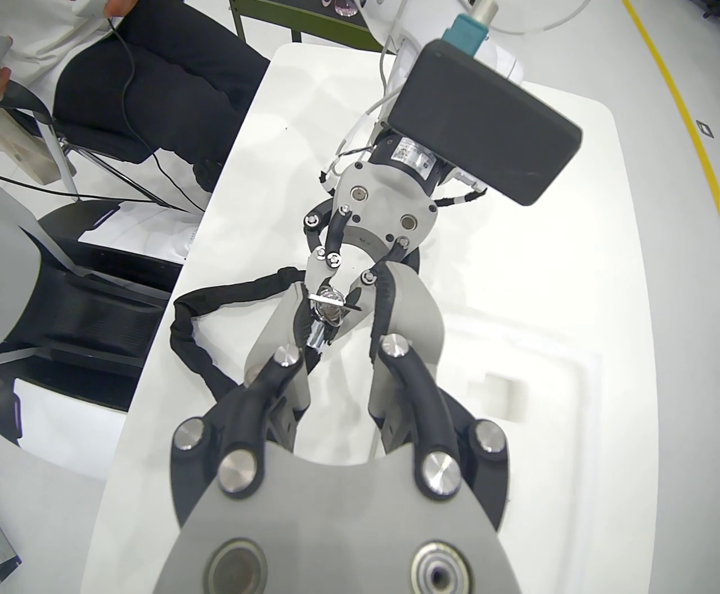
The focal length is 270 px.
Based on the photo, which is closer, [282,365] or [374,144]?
[282,365]

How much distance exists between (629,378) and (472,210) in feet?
0.923

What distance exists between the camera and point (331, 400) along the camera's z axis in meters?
0.288

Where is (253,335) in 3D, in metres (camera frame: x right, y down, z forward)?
(-0.109, 0.056, 0.306)

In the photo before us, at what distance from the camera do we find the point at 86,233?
1.884ft

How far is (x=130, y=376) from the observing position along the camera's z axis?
0.575 meters

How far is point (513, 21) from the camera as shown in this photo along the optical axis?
1412 millimetres

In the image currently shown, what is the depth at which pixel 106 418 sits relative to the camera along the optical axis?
48.1 centimetres

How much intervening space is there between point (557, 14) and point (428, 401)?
258.8 centimetres

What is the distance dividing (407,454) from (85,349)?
2.530 feet

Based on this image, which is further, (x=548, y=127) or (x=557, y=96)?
(x=557, y=96)

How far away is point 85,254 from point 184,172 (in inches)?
20.55

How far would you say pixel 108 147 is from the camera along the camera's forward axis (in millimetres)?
543

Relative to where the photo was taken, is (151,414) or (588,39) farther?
(588,39)

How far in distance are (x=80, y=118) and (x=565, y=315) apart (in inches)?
36.12

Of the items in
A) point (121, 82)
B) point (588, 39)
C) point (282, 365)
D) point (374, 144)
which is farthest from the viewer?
point (588, 39)

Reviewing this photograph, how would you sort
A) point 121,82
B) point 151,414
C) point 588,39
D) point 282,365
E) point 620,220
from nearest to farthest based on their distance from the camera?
point 282,365 < point 151,414 < point 620,220 < point 121,82 < point 588,39

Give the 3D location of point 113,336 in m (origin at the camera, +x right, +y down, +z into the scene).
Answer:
(-0.531, 0.114, 0.586)

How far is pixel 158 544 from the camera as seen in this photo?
244 mm

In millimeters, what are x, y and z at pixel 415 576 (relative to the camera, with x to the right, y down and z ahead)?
(12, 52, 44)

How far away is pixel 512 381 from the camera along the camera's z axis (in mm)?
264

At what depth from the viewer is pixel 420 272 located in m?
0.331

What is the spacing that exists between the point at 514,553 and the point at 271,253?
39.4 centimetres
